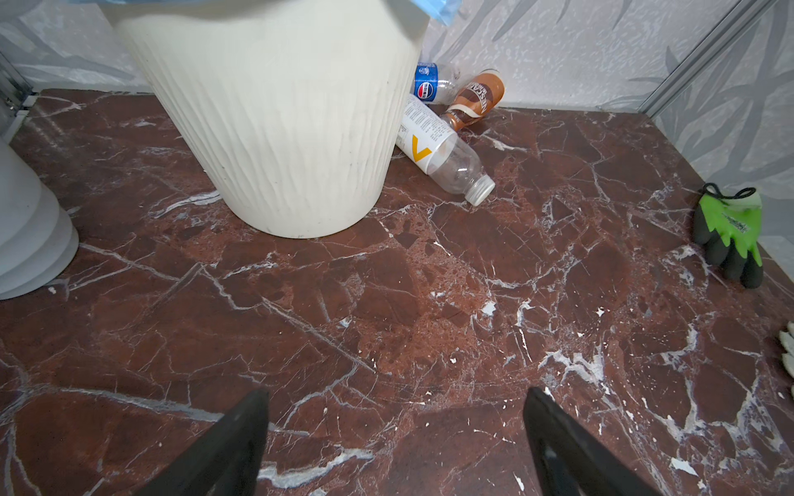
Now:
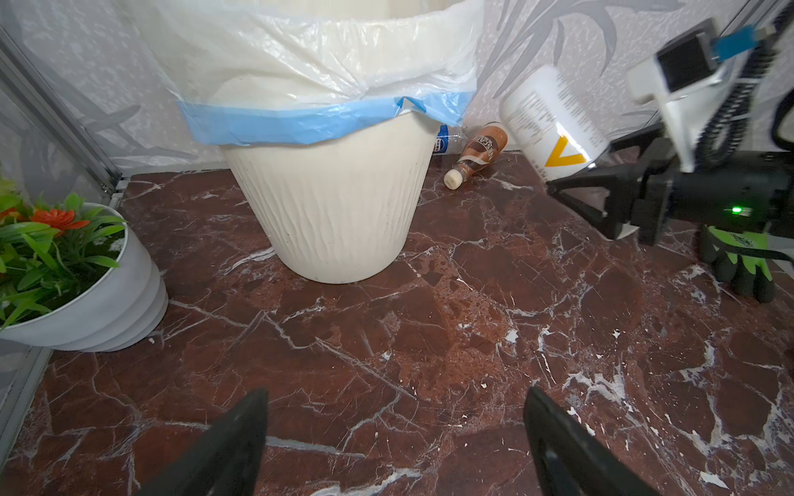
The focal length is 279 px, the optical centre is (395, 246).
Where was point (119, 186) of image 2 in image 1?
[27, 102]
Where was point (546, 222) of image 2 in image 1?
[537, 188]
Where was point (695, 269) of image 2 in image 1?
[686, 250]
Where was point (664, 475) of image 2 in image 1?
[635, 461]
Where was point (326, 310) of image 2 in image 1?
[278, 267]
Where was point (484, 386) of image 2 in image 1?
[453, 361]
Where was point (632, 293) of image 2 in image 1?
[621, 270]
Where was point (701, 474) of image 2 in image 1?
[672, 460]
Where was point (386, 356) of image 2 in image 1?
[345, 323]
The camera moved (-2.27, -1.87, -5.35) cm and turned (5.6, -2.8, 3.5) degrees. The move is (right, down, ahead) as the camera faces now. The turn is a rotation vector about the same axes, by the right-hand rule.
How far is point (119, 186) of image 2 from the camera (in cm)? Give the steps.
Match in image 1: (27, 102)
Lens distortion: small, but non-square pixels can throw off triangulation
Depth by eye ≈ 47.0 cm
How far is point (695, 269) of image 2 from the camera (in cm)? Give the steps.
Match in image 1: (686, 250)
Lens distortion: small
With the camera's turn undone = (686, 250) rotated by (-5.6, 2.8, -3.5) degrees = (718, 259)
Parallax in x = 718 − 695 = 23 px
Pixels from centre = 718 − 395 = 323 px
Depth = (focal length × move right − pixels from centre × move ahead) ÷ parallax = (279 × (-2.27) − 323 × (-5.35)) ÷ 23 = (-633.33 − (-1728.05)) ÷ 23 = 1094.72 ÷ 23 = 47.6 cm
